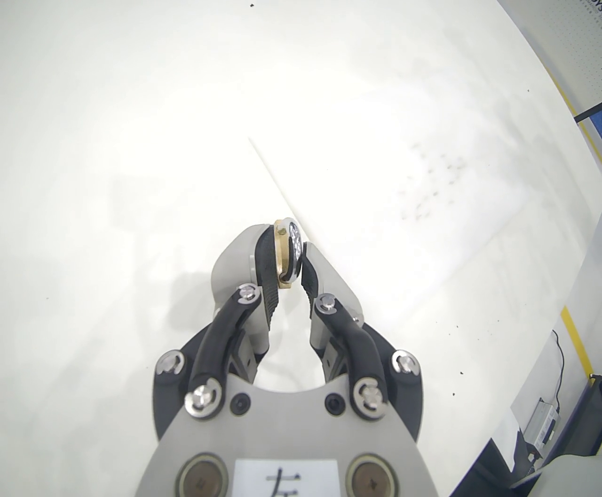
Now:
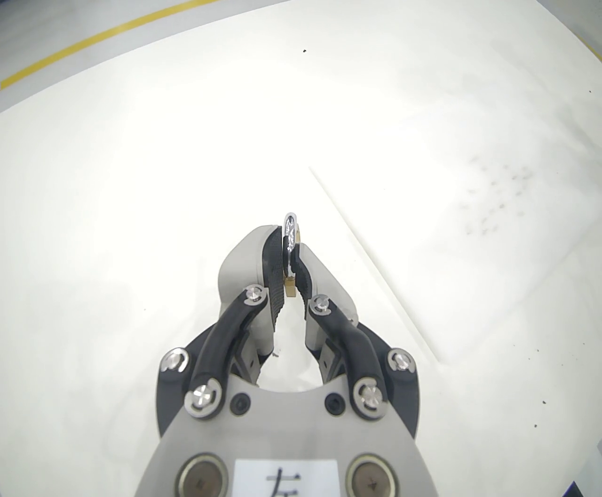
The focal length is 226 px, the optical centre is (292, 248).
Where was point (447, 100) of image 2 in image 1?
[396, 84]
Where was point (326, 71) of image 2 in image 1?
[275, 34]
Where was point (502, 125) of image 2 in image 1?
[444, 115]
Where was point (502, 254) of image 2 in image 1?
[432, 239]
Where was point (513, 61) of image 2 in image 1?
[462, 52]
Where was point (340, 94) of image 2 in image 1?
[288, 62]
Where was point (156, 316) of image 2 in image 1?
[65, 305]
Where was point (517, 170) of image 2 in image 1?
[453, 160]
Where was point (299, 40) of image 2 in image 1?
out of view
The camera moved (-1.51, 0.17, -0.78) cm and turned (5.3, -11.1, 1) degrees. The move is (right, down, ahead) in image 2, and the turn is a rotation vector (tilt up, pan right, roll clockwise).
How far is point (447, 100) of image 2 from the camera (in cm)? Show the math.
Match in image 1: (396, 84)
Lens distortion: too large to triangulate
Depth by eye ~ 24.2 cm
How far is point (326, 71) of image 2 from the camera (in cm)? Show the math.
Match in image 1: (275, 34)
Lens distortion: too large to triangulate
Depth by eye ~ 23.8 cm
